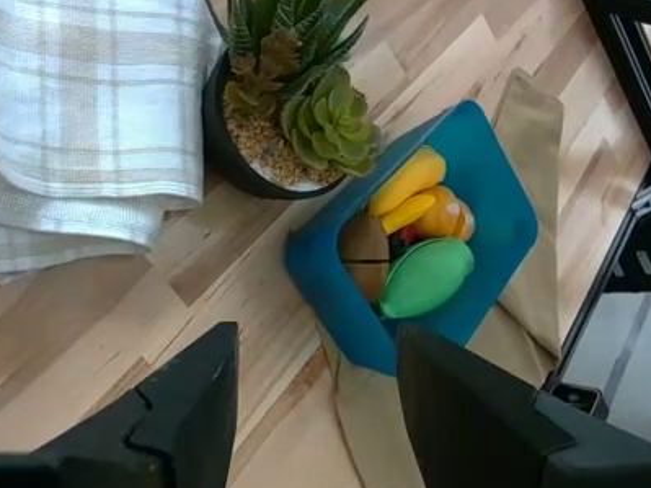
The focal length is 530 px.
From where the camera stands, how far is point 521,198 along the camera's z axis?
0.428 m

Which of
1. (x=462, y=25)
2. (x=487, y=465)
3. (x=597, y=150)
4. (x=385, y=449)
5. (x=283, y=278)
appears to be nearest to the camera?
(x=487, y=465)

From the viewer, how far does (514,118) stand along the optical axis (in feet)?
1.793

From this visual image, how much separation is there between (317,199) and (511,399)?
319mm

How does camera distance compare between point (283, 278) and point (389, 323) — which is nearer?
point (283, 278)

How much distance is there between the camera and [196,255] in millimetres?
323

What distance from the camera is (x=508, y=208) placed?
0.436 m

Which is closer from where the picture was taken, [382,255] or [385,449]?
[382,255]

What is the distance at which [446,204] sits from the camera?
415mm

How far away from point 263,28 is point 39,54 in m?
0.115

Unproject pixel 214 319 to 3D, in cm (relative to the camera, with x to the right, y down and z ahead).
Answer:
(-7.0, 4.7, 32.6)

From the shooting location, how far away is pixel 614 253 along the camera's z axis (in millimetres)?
665

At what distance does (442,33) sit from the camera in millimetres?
500

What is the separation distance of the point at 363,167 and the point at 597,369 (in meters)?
2.503

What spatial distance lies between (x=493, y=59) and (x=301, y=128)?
33.2cm

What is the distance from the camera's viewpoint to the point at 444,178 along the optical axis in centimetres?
45.8

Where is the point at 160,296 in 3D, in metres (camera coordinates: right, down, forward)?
(-0.098, 0.031, 0.305)

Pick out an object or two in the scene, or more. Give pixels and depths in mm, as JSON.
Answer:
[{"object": "tupperware", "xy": [473, 204], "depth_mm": 454}]
